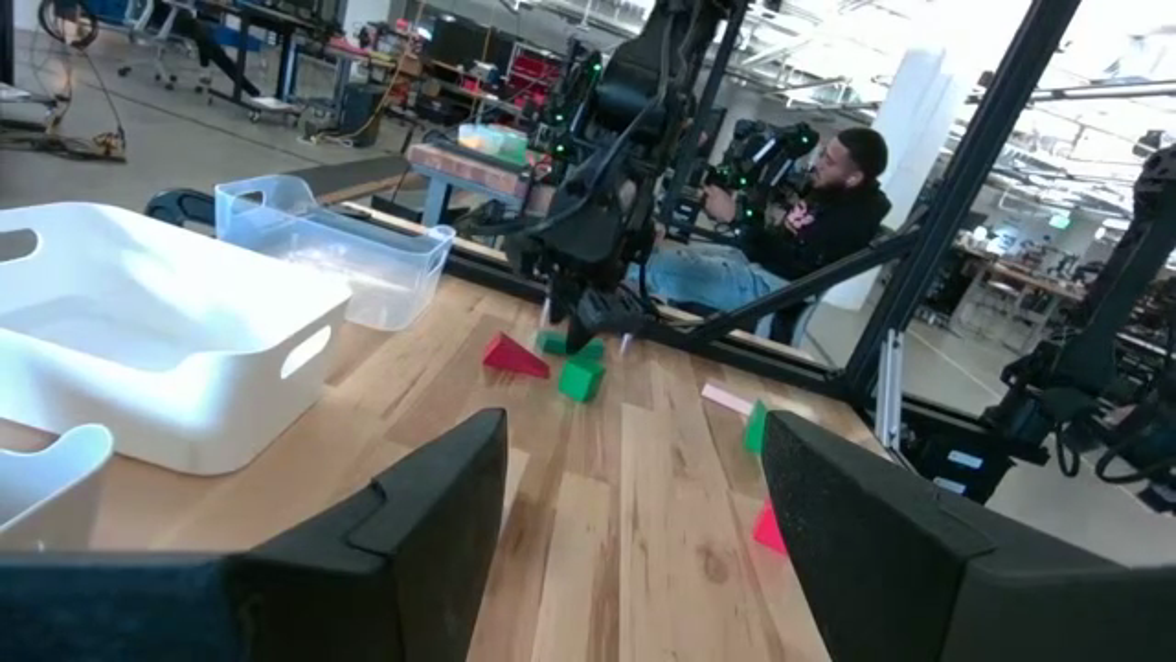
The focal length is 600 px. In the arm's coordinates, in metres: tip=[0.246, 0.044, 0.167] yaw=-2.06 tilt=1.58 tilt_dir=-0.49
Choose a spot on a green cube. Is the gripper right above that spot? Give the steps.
Green cube: pixel (581, 376)
Spot straight below the gripper: below the picture
Error right in the picture: about 0.028 m
Error up in the picture: about 0.411 m
Picture right, in the arm's axes = (cos(yaw), sin(yaw)) = (cos(-2.06), sin(-2.06)) = (-0.470, -0.883)
Picture up, in the arm's axes = (-sin(yaw), cos(yaw)) = (0.883, -0.470)
Move = error right * picture right + error up * picture up = 0.028 * (-0.470, -0.883) + 0.411 * (0.883, -0.470) = (0.350, -0.218) m
Target = tip + move = (0.246, 0.044) + (0.350, -0.218) = (0.596, -0.174) m
Length of the move = sqrt(0.350^2 + (-0.218)^2) = 0.412 m
Lined up (within 0.02 m)? 0.412 >= 0.02, so no
